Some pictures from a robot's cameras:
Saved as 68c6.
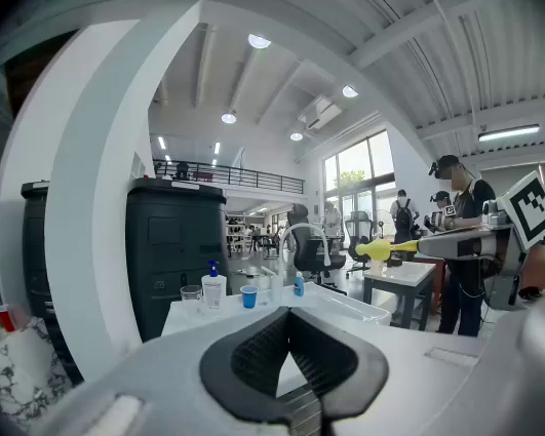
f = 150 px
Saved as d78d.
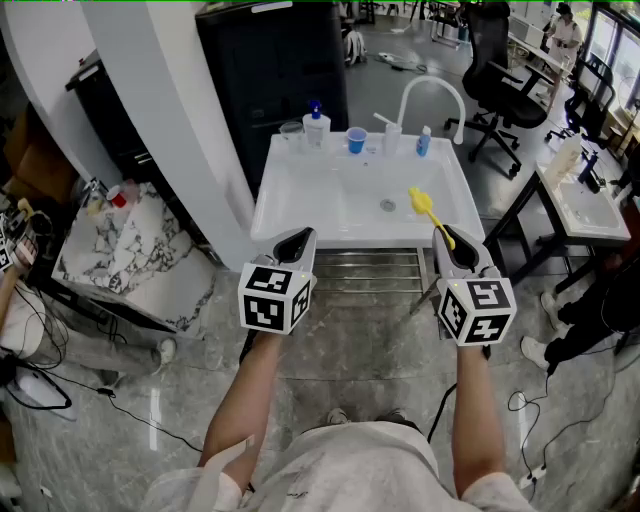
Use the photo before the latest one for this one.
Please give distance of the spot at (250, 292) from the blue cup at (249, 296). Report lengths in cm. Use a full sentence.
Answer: The blue cup at (249, 296) lies at a distance from the spot at (250, 292) of about 1.7 cm.
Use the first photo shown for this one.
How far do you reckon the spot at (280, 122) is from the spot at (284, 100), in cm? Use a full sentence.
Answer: The segment joining the spot at (280, 122) and the spot at (284, 100) has a length of 114.7 cm.
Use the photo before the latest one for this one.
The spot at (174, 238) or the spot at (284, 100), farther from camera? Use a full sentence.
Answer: Between the spot at (174, 238) and the spot at (284, 100), the more distant from the lens is the spot at (284, 100).
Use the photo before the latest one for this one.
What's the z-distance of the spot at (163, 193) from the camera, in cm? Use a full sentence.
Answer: The range from the camera to the spot at (163, 193) is 65.2 cm.
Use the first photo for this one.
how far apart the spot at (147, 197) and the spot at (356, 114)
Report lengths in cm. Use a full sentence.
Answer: Going straight from the spot at (147, 197) to the spot at (356, 114) covers 586.7 cm.
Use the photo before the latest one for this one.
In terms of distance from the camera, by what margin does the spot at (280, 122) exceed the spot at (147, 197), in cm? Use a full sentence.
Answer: The spot at (280, 122) sits deeper in the scene than the spot at (147, 197), by 518.3 cm.
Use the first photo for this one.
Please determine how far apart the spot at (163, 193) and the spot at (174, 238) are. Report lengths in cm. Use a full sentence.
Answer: Between the spot at (163, 193) and the spot at (174, 238), the distance is 21.7 cm.
